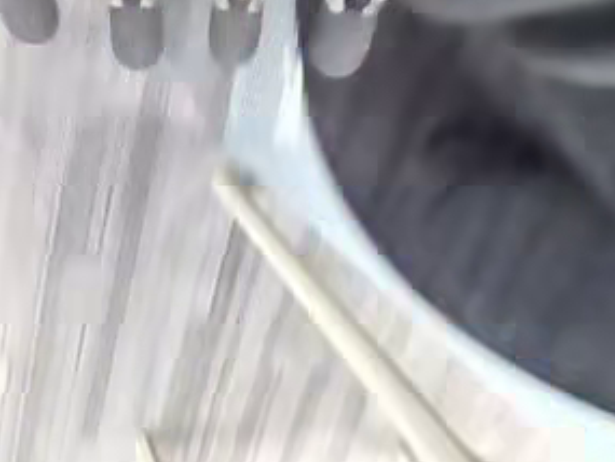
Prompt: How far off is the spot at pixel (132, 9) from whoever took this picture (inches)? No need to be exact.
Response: 6 inches.

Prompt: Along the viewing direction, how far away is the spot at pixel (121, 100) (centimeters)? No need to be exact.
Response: 56 centimeters.

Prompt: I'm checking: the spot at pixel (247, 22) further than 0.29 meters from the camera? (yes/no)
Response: No.

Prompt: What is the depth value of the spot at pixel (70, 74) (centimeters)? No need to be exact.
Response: 52 centimeters.

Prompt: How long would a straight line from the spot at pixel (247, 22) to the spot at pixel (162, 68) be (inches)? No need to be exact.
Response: 17 inches.

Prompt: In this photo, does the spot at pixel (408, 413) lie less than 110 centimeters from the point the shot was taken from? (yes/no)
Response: Yes.

